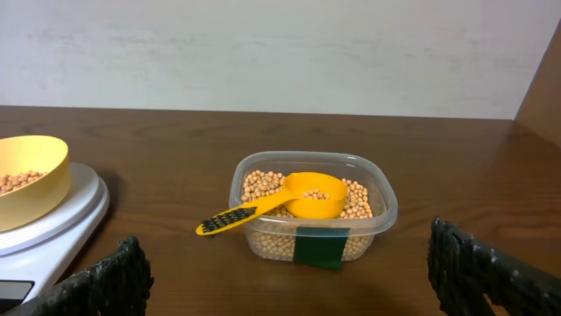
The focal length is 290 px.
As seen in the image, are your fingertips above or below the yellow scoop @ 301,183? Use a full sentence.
In the image, the fingertips are below the yellow scoop @ 301,183.
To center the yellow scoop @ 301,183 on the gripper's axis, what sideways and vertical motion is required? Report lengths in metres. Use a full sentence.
Aligning the claw with the yellow scoop @ 301,183 in the end effector's frame takes 0.024 m to the right and 0.084 m down.
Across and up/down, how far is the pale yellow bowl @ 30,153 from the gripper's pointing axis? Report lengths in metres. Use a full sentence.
The alignment correction needed for the pale yellow bowl @ 30,153 in the gripper's frame is 0.283 m to the left and 0.058 m down.
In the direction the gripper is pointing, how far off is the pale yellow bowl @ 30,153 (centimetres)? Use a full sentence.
Only counting the approach direction, the pale yellow bowl @ 30,153 is forward of the fingertip plane by 21.8 cm.
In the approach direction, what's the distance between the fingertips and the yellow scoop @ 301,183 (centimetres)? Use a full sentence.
The remaining forward travel before the fingers are even with the yellow scoop @ 301,183 is 19.9 cm.
